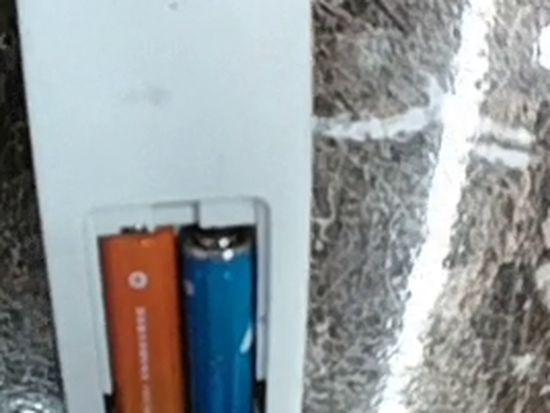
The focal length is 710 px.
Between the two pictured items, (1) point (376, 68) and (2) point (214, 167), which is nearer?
(2) point (214, 167)

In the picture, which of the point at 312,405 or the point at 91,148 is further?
the point at 312,405

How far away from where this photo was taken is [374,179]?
0.498 feet

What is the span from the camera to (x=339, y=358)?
0.155 meters

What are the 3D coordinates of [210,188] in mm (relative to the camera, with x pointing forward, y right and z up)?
(89, -8, 2)

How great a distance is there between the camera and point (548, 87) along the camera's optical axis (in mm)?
156

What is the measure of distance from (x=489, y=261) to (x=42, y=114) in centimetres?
11.2

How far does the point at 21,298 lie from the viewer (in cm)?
14.3

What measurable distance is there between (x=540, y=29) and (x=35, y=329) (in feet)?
0.435

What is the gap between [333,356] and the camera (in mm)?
154

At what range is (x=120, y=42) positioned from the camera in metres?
0.079

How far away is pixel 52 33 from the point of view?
78 millimetres

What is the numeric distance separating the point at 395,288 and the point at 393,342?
0.040 ft

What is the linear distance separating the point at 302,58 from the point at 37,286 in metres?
0.086

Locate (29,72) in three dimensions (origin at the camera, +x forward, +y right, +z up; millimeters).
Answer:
(79, -29, 16)

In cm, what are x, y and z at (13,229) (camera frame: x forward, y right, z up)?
(14.1, -5.5, -0.5)

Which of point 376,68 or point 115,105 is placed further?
point 376,68

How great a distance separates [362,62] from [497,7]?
0.036 m

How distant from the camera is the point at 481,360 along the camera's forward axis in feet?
0.526

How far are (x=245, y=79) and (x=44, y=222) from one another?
0.032 m

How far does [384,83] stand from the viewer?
0.492ft
